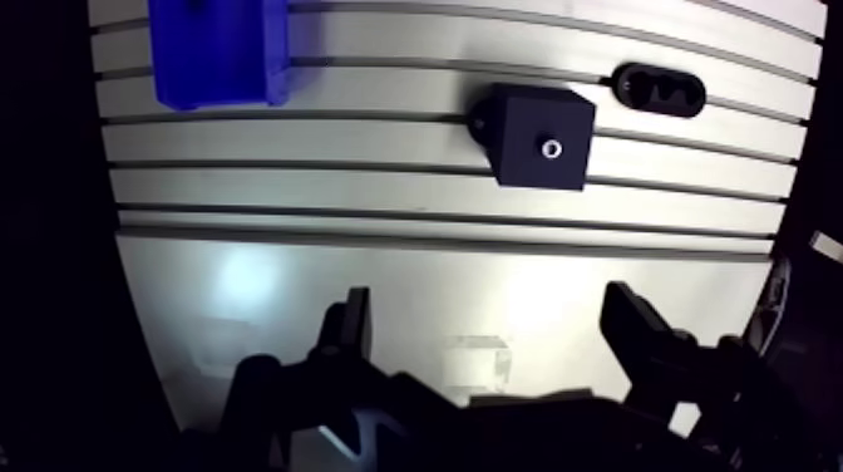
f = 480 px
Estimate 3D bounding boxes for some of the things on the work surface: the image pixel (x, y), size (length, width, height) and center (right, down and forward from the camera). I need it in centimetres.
1. black box: [530, 136], [9.4, 7.8, 7.5], [9.0, -9.0, 39.8] cm
2. black oval plastic part: [640, 87], [9.2, 4.1, 4.0], [22.4, -13.7, 39.7] cm

